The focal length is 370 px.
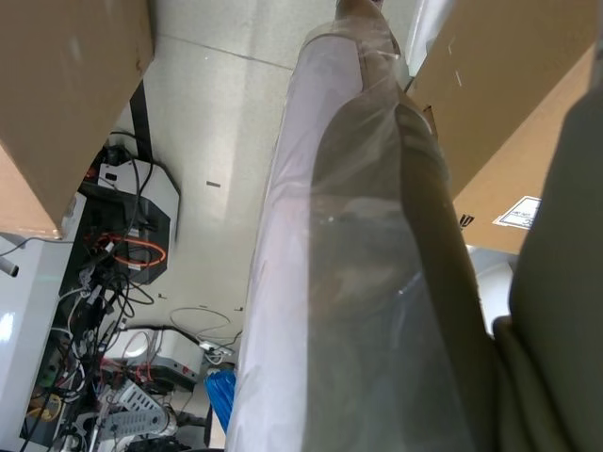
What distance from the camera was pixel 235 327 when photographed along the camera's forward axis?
90.29 inches

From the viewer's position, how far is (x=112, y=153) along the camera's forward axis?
1.038 m

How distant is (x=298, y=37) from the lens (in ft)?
2.495
